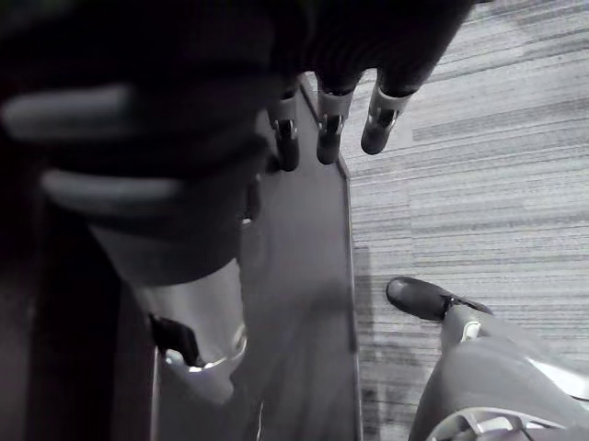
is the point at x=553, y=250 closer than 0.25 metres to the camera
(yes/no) no
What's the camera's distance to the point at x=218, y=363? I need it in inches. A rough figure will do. 3 inches
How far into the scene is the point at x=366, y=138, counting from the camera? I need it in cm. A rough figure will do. 16 centimetres
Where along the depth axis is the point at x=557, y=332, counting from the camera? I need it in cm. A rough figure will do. 48 centimetres
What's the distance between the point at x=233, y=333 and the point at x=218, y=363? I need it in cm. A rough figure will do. 1 centimetre
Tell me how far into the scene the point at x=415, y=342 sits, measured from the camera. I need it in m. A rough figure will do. 0.57 metres
